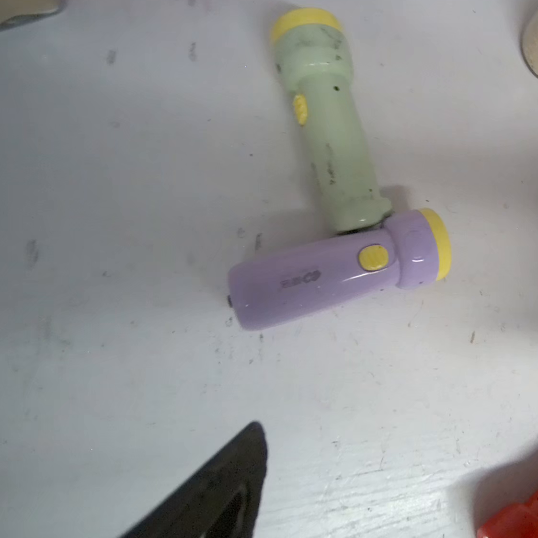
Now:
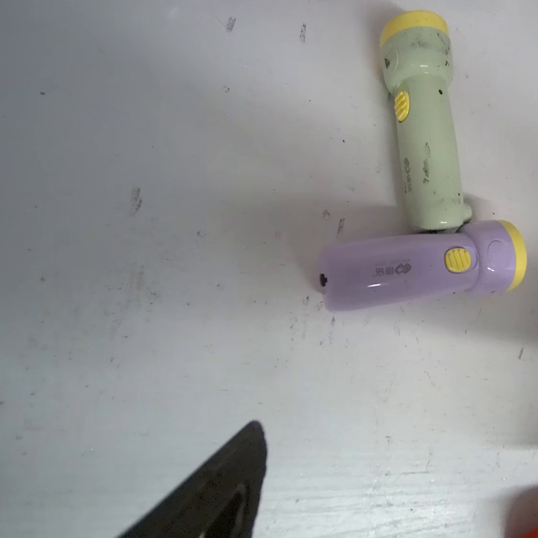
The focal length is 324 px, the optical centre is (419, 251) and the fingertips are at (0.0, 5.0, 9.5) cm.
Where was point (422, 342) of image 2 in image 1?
[362, 342]
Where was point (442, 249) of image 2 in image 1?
[355, 250]
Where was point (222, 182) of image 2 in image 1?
[121, 219]
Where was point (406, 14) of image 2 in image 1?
[289, 13]
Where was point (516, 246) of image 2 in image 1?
[436, 234]
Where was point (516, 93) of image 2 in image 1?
[440, 71]
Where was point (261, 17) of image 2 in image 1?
[144, 43]
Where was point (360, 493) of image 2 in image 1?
[310, 501]
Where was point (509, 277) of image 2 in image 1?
[434, 266]
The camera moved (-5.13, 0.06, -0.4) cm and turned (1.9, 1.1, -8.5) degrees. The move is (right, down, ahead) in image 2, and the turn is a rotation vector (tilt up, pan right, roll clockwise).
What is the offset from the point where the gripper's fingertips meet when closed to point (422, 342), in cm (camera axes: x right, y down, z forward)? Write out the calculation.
In image 1: (362, 342)
Lens distortion: small
Without the rotation = (362, 342) rotated by (-1.9, -1.1, 8.5) degrees = (341, 344)
Parallax in x = 341 - 422 = -81 px
Pixels from centre = 341 - 419 = -78 px
Depth = (focal length * move right - pixels from centre * move ahead) / parallax = (324 * (-5.13) - (-78) * (-0.4)) / (-81) = (-1662.12 - 31.2) / (-81) = -1693.32 / (-81) = 20.9 cm
Right of the camera ~ 0.2 cm
Down from the camera ~ 5.5 cm
From the fingertips = (right, down, depth) - fingertips = (0.2, 5.5, 20.9) - (0.0, 5.0, 9.5) = (0.2, 0.5, 11.4) cm
If I closed now, would that point be between the fingertips? no
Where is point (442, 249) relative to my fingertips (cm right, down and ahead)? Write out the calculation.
In image 1: (355, 250)
Lens distortion: small
Without the rotation = (355, 250) rotated by (-1.9, -1.1, 8.5) degrees = (349, 251)
Parallax in x = 349 - 442 = -93 px
Pixels from centre = 349 - 419 = -70 px
Depth = (focal length * move right - pixels from centre * move ahead) / parallax = (324 * (-5.13) - (-70) * (-0.4)) / (-93) = (-1662.12 - 28) / (-93) = -1690.12 / (-93) = 18.2 cm
Right of the camera = (x - centre x) * depth / focal length = (442 - 419) * 18.2 / 324 = 1.3 cm
Down from the camera = (y - centre y) * depth / focal length = (249 - 251) * 18.2 / 324 = -0.1 cm
From the fingertips = (right, down, depth) - fingertips = (1.3, -0.1, 18.2) - (0.0, 5.0, 9.5) = (1.3, -5.1, 8.7) cm
If I closed now, would that point be between the fingertips? no
